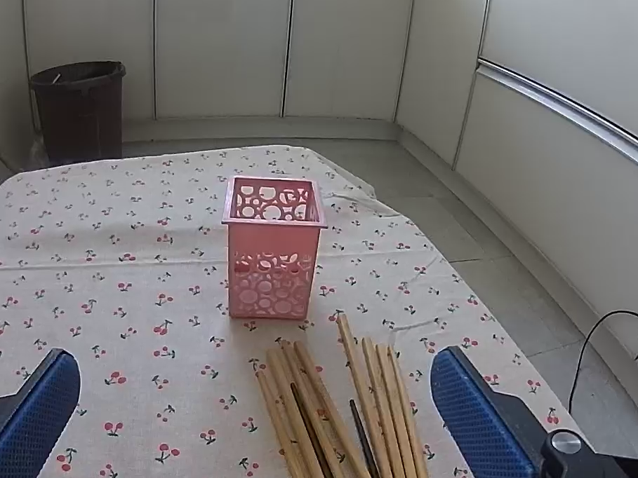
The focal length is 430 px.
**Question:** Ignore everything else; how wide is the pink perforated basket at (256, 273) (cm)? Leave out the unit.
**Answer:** 6.8

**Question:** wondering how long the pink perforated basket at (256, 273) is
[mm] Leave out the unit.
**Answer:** 121

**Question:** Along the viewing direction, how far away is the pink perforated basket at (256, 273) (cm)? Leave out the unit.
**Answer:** 34.5

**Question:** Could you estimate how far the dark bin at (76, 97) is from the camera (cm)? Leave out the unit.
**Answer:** 93.4

